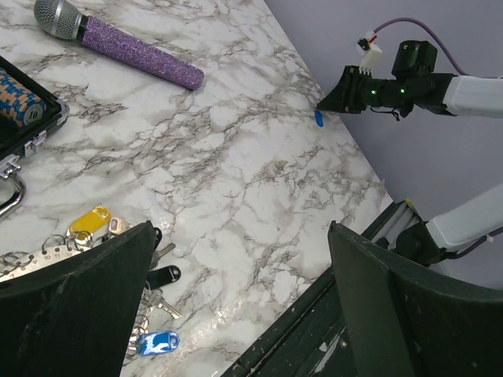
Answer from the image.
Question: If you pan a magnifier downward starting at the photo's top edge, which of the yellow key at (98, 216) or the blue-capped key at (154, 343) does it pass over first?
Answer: the yellow key

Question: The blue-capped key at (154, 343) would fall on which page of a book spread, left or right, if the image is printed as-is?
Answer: left

